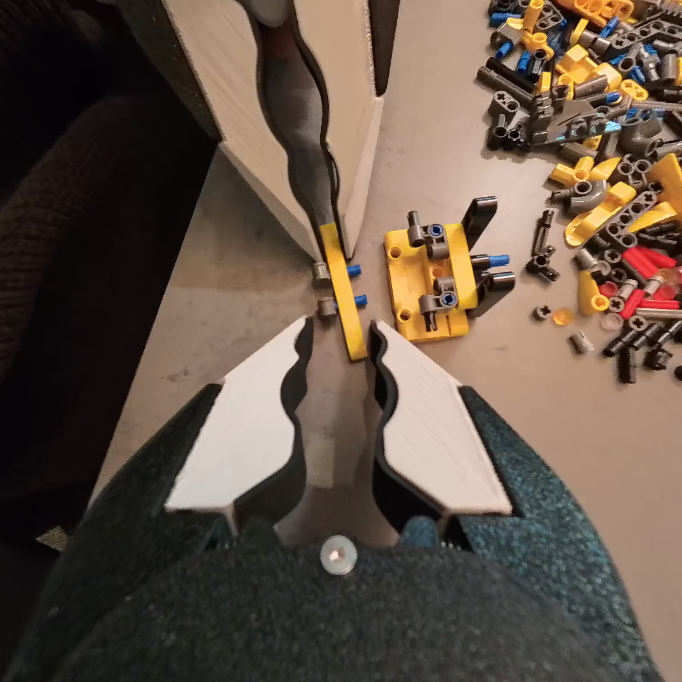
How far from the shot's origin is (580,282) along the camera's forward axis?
0.506 ft

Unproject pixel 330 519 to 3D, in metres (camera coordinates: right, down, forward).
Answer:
(-0.005, 0.079, 0.138)

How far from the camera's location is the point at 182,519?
60 mm

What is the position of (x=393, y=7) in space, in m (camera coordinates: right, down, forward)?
(0.018, -0.110, 0.110)

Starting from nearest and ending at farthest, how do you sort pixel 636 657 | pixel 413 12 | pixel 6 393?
pixel 636 657 < pixel 6 393 < pixel 413 12

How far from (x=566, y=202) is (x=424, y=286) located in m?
0.091

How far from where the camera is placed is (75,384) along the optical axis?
159 mm

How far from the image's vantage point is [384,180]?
0.176 m

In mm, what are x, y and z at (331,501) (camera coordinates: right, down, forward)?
(-4, 72, 140)

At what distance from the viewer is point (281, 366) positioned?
0.102 meters

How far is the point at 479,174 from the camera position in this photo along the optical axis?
17.4cm

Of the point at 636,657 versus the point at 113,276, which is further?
the point at 113,276

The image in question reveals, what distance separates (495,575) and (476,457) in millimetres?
26

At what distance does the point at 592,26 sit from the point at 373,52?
0.171 meters

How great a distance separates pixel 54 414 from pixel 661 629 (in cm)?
28.4

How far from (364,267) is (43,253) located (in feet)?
0.458

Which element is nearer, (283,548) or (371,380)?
(283,548)

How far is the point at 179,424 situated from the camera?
0.265ft

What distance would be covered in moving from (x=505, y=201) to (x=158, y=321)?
0.191 meters

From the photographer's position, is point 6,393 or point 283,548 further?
point 6,393

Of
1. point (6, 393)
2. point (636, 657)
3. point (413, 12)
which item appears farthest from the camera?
point (413, 12)

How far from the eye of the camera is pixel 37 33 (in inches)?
5.26

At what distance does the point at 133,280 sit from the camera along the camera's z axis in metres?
0.169
